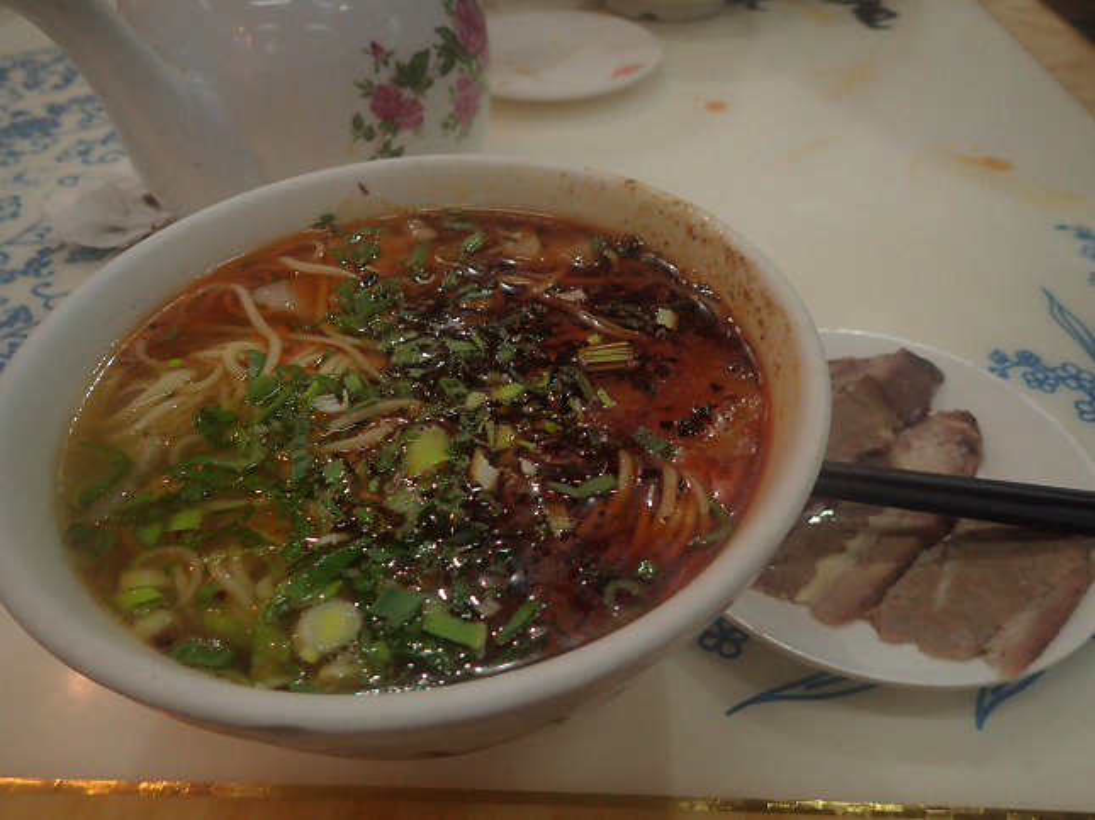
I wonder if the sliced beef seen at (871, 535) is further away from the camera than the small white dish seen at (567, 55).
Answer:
no
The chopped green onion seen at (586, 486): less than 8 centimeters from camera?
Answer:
no
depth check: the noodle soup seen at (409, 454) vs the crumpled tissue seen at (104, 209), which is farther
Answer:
The crumpled tissue sits farther back.
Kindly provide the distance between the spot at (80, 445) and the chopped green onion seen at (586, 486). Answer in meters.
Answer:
Looks like 0.131 meters.
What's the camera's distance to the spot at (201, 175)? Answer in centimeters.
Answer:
Estimated at 29.1 centimeters.
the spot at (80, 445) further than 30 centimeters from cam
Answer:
no
